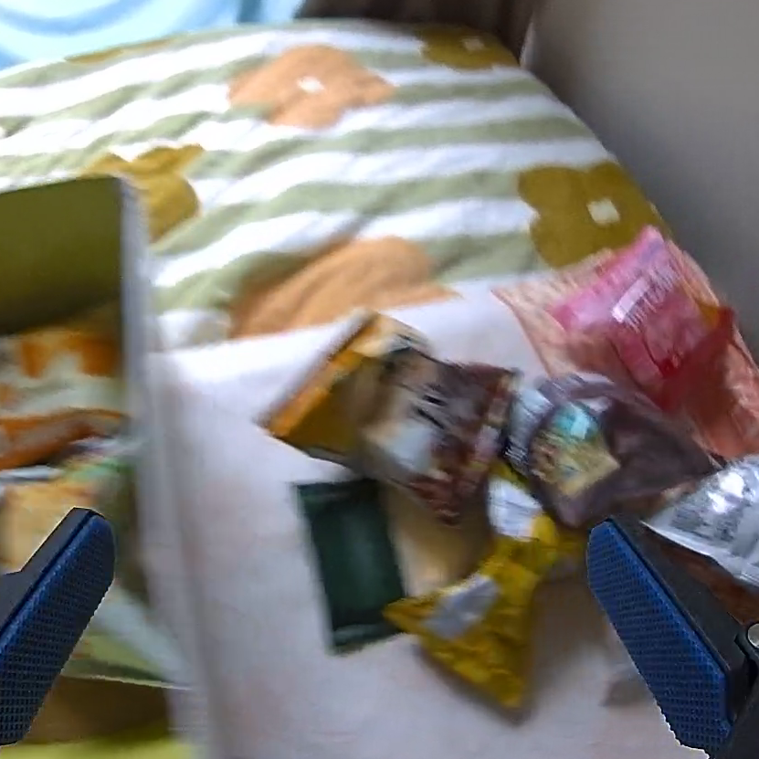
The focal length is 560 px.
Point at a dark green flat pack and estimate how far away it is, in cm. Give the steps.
Pixel: (353, 564)
Edges: (314, 569), (395, 550)
Size in the image = √((395 − 314)² + (569 − 550)²) = 83 px
Real size ≈ 4.5 cm
Distance from the camera = focal length × real size / size in the image = 560 × 4.5 / 83 = 30.4 cm
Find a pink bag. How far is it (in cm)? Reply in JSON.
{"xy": [637, 318], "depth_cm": 35.5}
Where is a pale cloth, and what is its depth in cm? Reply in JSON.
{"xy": [353, 756], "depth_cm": 22.4}
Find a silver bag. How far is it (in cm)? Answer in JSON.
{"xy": [746, 519], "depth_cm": 23.5}
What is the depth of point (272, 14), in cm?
117.8
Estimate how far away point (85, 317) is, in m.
0.304
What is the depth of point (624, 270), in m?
0.384
